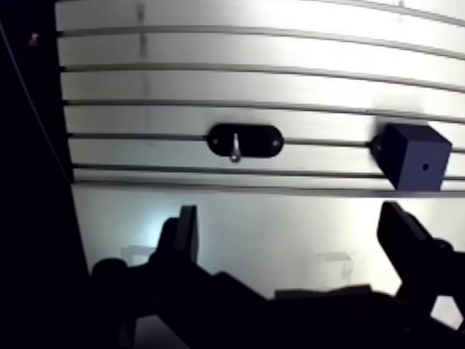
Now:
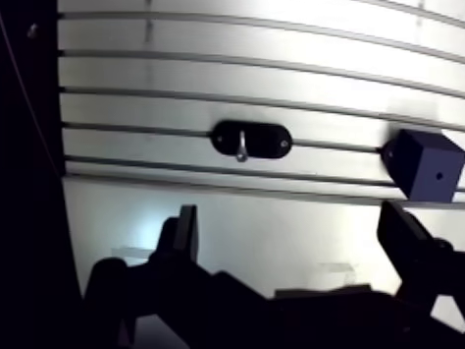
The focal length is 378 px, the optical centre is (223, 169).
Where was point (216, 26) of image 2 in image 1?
[206, 36]
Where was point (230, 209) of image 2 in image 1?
[228, 206]
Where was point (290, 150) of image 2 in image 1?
[282, 149]
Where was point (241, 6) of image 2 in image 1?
[230, 16]
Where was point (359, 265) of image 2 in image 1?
[355, 253]
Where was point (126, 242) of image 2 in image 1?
[133, 241]
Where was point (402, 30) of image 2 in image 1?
[384, 29]
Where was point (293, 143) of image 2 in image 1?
[285, 141]
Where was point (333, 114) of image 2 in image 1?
[321, 113]
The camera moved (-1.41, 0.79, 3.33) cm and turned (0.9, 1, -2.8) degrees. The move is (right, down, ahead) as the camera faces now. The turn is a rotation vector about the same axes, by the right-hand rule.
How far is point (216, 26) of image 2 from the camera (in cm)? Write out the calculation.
Match in image 1: (206, 36)
Lens distortion: too large to triangulate
Depth ~ 43.0 cm
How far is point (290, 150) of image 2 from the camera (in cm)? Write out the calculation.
Match in image 1: (282, 149)
Lens distortion: small
Without the rotation = (282, 149) rotated by (-0.9, -1, 2.8) degrees = (276, 158)
Shift in x = 276 - 290 = -14 px
Pixels from centre = 276 - 223 = 53 px
Depth = (focal length * move right - pixels from centre * move ahead) / shift = (378 * (-1.41) - 53 * 3.33) / (-14) = (-532.98 - 176.49) / (-14) = -709.47 / (-14) = 50.7 cm
